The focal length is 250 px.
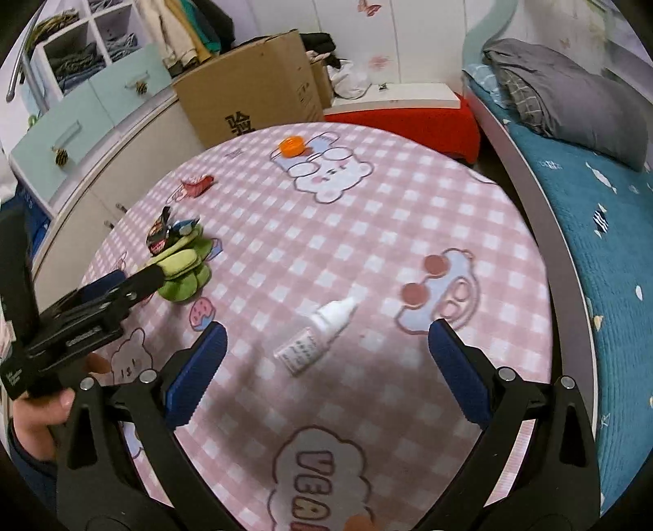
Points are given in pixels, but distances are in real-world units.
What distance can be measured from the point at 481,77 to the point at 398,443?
1473 millimetres

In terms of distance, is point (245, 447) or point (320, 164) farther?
point (320, 164)

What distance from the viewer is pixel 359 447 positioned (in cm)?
10.3

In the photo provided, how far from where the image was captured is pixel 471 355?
76mm

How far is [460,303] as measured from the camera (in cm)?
13.7

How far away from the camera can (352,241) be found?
0.605 ft

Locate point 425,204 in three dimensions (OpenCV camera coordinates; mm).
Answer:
(77, -37, 188)

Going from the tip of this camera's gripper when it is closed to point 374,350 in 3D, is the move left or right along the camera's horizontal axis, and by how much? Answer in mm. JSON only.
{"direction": "right", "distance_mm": 25}

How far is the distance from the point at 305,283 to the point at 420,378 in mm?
98

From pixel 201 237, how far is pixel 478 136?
1.31m

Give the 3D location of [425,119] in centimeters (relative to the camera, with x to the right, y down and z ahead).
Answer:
(46.4, -63.1, 102.0)

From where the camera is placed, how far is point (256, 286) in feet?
0.59

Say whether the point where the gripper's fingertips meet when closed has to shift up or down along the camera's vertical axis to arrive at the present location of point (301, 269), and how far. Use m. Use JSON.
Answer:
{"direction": "up", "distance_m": 0.024}

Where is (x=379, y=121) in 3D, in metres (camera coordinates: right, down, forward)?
(0.246, -0.626, 1.081)

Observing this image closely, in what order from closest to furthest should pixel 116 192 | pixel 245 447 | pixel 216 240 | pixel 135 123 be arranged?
1. pixel 245 447
2. pixel 216 240
3. pixel 116 192
4. pixel 135 123

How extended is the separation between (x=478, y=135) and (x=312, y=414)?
135.5 cm

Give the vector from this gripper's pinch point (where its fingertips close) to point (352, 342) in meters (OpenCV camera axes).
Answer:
(0.013, 0.017, 0.012)

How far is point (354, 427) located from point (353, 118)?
1234 mm

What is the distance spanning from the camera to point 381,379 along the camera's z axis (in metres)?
0.12

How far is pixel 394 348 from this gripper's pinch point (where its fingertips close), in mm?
41

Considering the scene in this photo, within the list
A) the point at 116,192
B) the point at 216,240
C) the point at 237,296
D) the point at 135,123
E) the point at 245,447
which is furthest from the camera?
the point at 135,123

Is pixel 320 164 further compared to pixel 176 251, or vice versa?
pixel 320 164

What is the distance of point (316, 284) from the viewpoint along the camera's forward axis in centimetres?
17.0

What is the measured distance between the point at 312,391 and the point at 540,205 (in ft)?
2.62

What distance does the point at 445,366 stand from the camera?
0.09 meters

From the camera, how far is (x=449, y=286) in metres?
0.14
